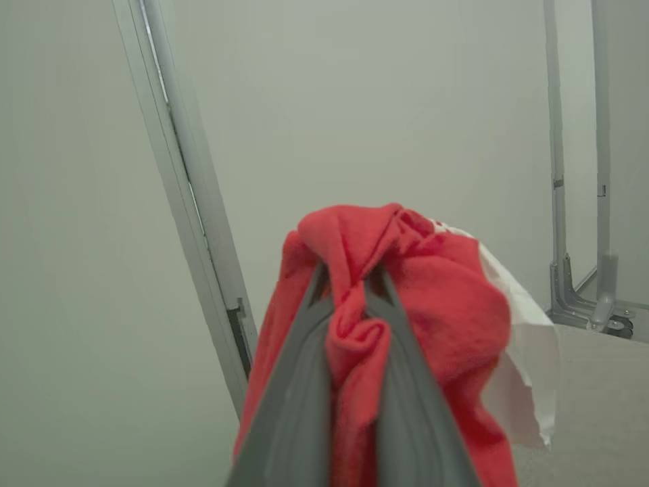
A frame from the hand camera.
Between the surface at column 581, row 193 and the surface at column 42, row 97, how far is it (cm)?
They're about 134.7 centimeters apart.
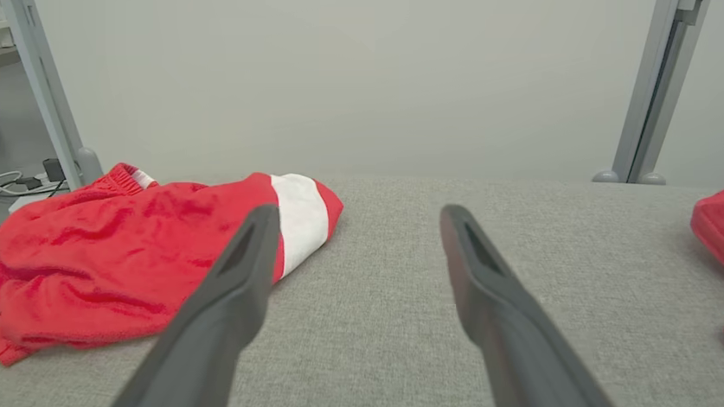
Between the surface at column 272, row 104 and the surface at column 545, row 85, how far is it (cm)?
They're about 43.7 centimeters apart.
